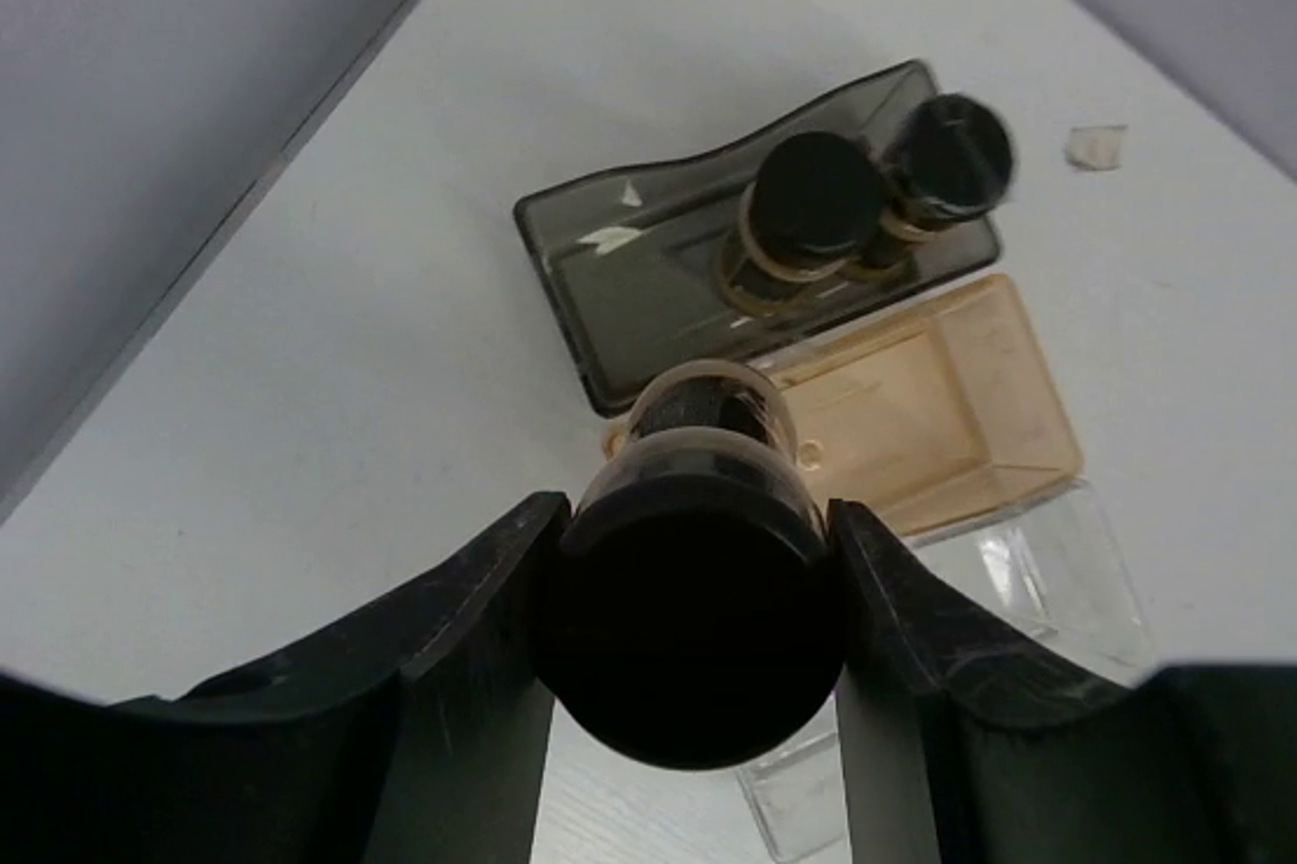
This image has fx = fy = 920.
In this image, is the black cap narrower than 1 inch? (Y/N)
N.
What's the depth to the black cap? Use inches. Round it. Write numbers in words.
Five inches.
